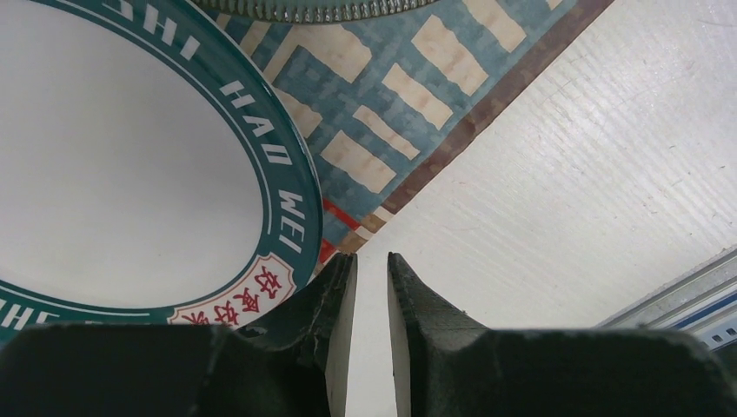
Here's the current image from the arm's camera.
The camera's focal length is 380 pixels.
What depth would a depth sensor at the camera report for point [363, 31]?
That's 132 millimetres.

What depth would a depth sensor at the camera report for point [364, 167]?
That's 165 millimetres.

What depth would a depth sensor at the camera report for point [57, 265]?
That's 179 millimetres.

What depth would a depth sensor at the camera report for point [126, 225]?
That's 168 millimetres.

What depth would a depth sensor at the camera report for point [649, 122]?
That's 167 millimetres.

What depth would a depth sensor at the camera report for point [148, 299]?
That's 195 millimetres.

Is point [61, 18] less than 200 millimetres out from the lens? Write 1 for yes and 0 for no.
1

